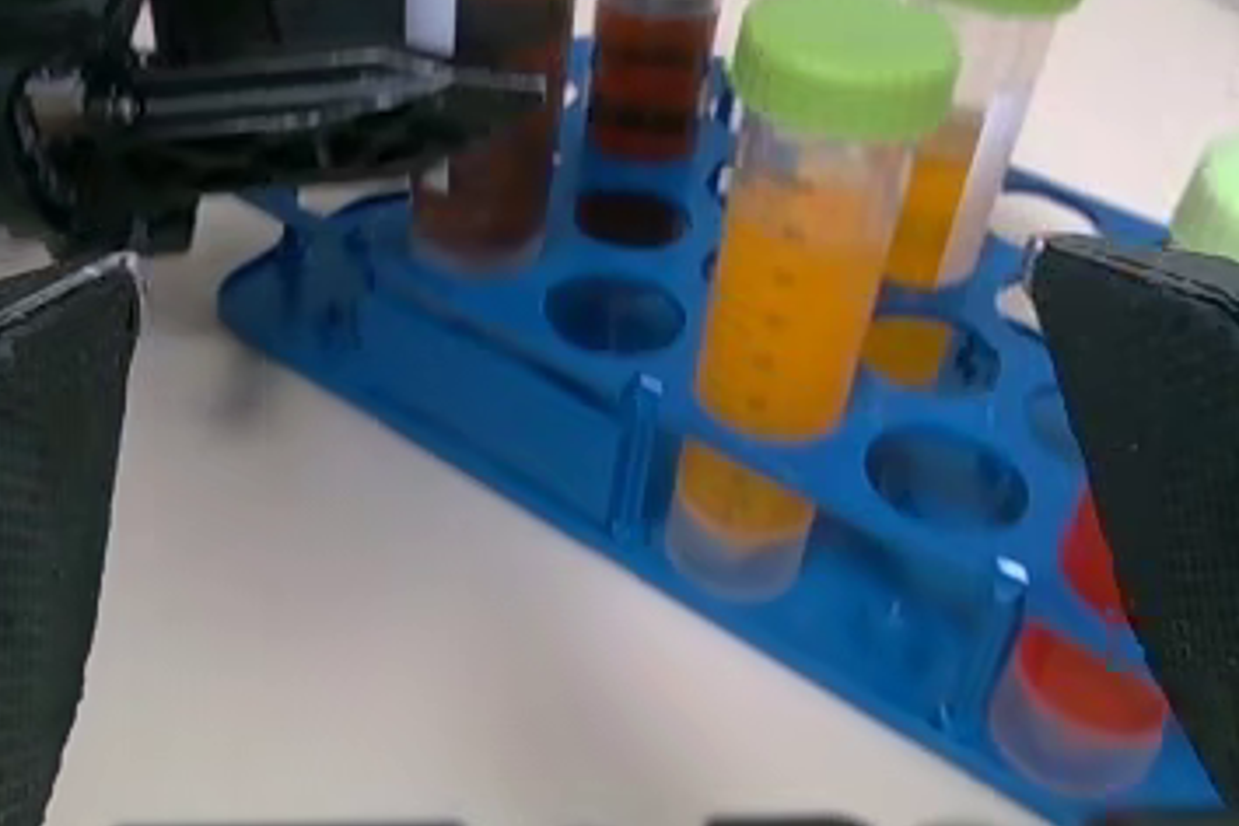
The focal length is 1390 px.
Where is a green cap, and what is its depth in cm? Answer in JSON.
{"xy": [834, 61], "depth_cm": 21.5}
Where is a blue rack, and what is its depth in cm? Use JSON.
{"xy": [540, 376], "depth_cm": 27.6}
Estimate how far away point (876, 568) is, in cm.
25.0
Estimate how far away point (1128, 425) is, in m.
0.09
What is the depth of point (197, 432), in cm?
29.6
